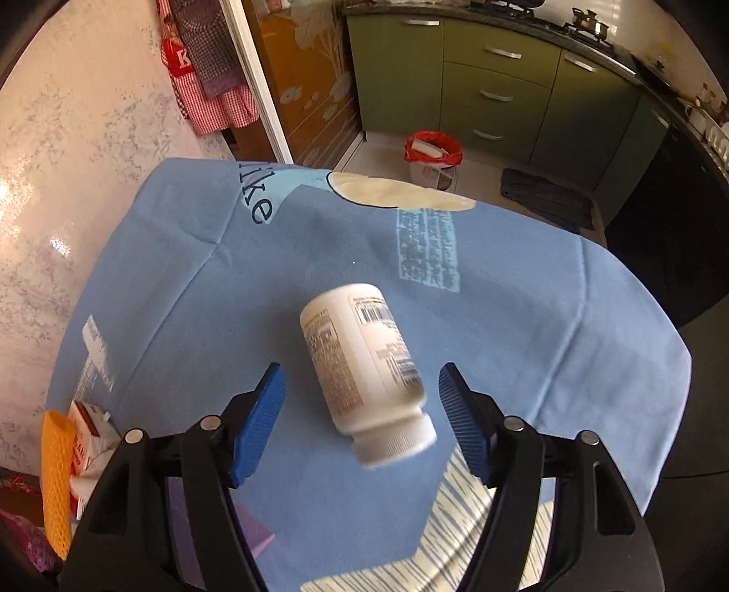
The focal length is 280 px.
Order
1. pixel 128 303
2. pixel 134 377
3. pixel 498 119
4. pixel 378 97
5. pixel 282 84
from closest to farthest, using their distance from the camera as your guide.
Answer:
pixel 134 377, pixel 128 303, pixel 282 84, pixel 498 119, pixel 378 97

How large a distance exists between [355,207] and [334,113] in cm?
111.4

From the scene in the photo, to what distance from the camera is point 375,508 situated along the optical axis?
122 mm

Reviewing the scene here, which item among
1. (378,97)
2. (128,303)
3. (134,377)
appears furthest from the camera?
(378,97)

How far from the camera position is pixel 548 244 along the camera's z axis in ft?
0.515

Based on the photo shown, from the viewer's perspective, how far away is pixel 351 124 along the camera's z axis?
47.33 inches

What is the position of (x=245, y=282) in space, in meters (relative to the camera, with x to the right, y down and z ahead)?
(-0.083, -0.011, 0.189)

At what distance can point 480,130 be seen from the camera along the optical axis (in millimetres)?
1026

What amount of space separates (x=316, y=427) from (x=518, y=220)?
0.189 meters

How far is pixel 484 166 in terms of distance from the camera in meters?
1.185

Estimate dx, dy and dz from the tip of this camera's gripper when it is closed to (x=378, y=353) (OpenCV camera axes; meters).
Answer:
(0.006, -0.013, -0.013)

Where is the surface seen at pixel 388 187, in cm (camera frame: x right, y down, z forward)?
(2.0, -7.9, 19.2)

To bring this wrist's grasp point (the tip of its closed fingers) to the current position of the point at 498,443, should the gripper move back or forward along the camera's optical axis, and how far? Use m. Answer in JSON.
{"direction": "back", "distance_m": 0.061}

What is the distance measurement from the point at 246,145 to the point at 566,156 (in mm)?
1390

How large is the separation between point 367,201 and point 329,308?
0.091 metres

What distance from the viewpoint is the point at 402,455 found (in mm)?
101

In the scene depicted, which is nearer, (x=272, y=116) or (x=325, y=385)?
(x=325, y=385)

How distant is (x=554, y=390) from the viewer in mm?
132

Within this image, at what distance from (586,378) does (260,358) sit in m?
0.207

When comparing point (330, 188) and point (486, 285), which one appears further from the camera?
point (330, 188)

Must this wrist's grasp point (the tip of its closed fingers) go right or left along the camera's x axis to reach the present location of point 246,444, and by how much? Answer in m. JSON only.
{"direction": "left", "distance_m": 0.035}

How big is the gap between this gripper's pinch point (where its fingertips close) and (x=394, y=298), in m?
0.055

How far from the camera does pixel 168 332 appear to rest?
0.600 feet

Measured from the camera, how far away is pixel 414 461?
132 mm

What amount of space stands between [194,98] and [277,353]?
0.958m

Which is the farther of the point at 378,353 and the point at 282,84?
the point at 282,84

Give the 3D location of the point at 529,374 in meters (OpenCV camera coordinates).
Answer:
(0.098, 0.045, 0.138)
